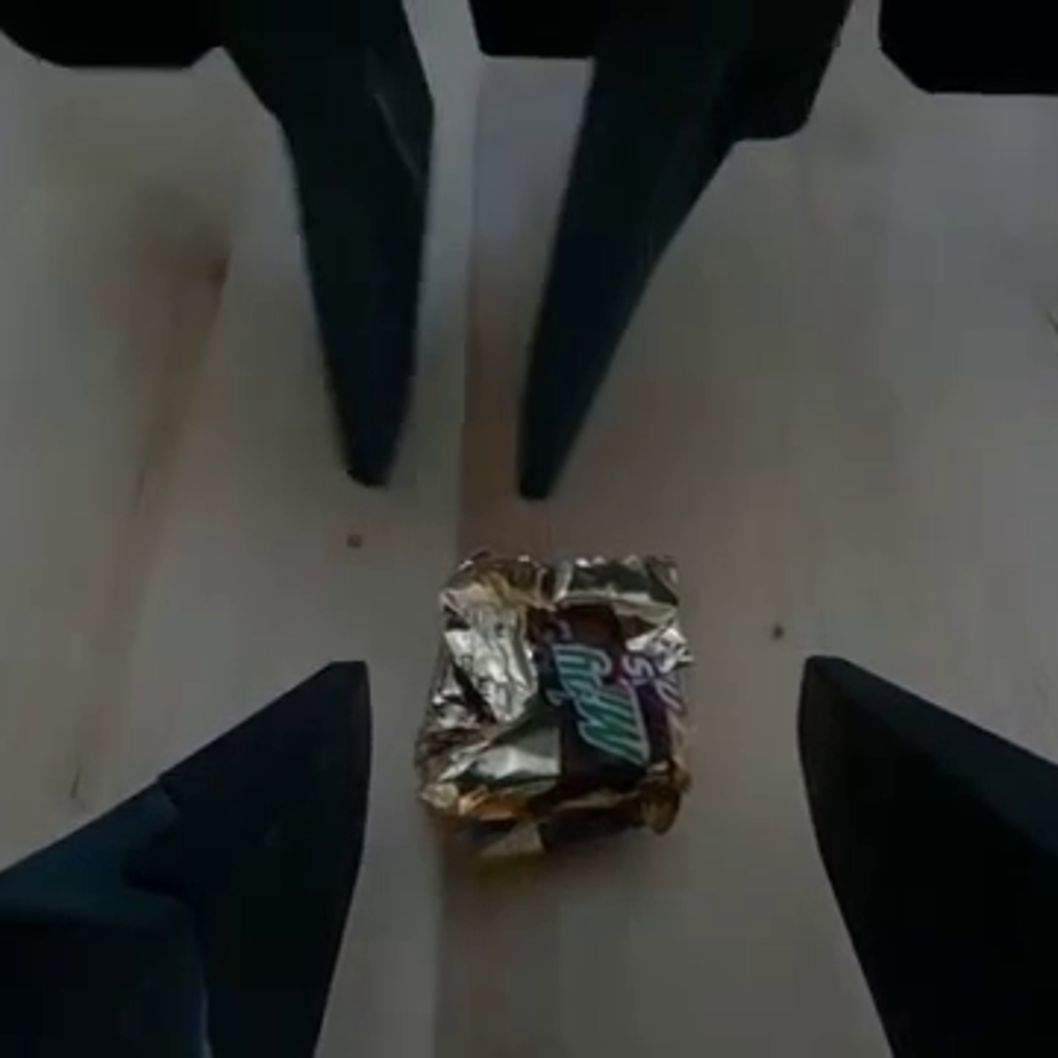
[request] Hey, how wide's the gold wrapper at x=553, y=739? Reply in plain English.
[reply] Somewhere near 0.030 meters.
[request] i need the depth for the gold wrapper at x=553, y=739
Reply in plain English.
[reply] That's 0.110 meters.
